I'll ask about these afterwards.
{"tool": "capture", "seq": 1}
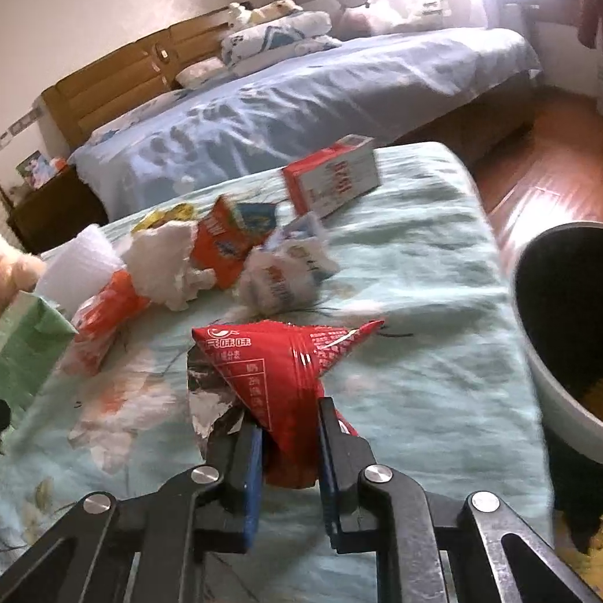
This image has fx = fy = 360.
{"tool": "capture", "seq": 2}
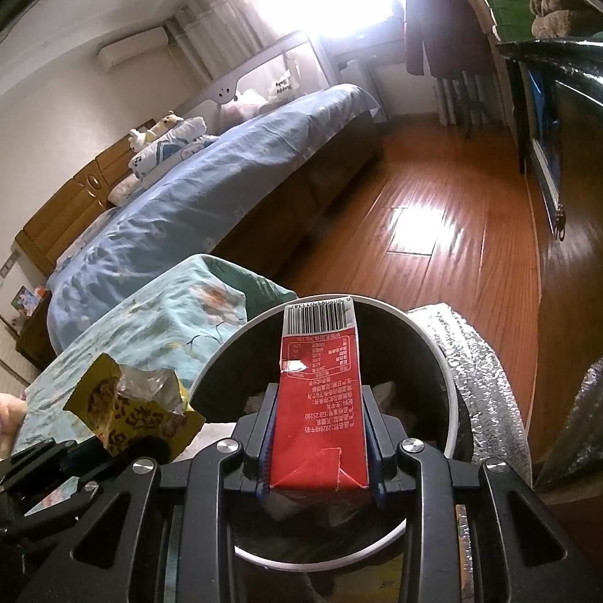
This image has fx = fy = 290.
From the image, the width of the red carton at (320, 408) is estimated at 1.2 inches.
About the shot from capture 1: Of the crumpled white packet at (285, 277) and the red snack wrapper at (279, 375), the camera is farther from the crumpled white packet.
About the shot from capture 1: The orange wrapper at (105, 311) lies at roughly 10.3 inches from the camera.
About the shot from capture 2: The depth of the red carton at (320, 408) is 3.8 inches.
